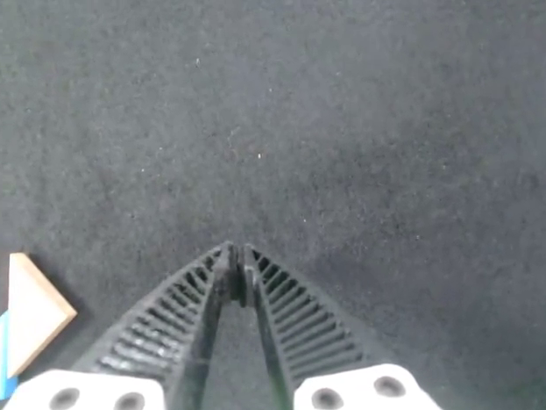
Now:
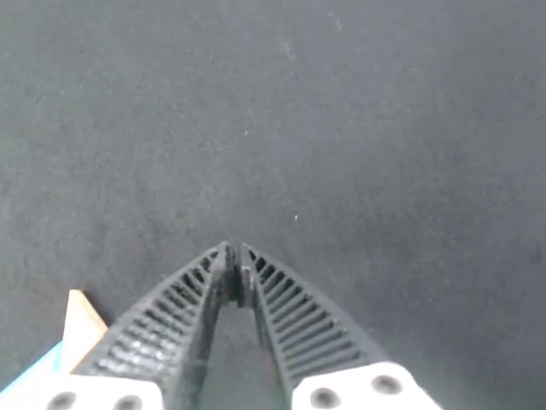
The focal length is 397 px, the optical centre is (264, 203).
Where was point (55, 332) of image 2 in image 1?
[2, 299]
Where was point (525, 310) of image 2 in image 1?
[523, 240]
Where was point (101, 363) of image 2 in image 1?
on the gripper
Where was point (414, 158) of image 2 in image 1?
[396, 75]
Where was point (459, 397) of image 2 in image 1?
[450, 339]
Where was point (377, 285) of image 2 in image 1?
[356, 224]
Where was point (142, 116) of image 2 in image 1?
[76, 46]
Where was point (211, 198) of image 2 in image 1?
[164, 139]
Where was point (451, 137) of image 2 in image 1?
[438, 47]
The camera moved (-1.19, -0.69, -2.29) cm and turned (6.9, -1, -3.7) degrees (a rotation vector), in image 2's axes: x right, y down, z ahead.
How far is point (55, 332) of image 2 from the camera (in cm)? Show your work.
Match in image 1: (2, 299)
Lens distortion: small
With the camera's turn undone = (2, 299) rotated by (-6.9, 1, 3.7) degrees = (-4, 332)
Disparity in x = -4 - 55 = -59 px
Pixels from centre = -4 - 264 = -268 px
Depth = (focal length × move right - pixels from centre × move ahead) / disparity = (397 × (-1.19) - (-268) × (-2.29)) / (-59) = (-472.43 - 613.72) / (-59) = -1086.15 / (-59) = 18.4 cm
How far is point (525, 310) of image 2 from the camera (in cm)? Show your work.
Match in image 1: (523, 240)
Lens distortion: small
With the camera's turn undone = (523, 240) rotated by (-6.9, 1, 3.7) degrees = (534, 307)
Disparity in x = 534 - 525 = 9 px, too small to triangulate
Depth by eye ≈ 16.3 cm
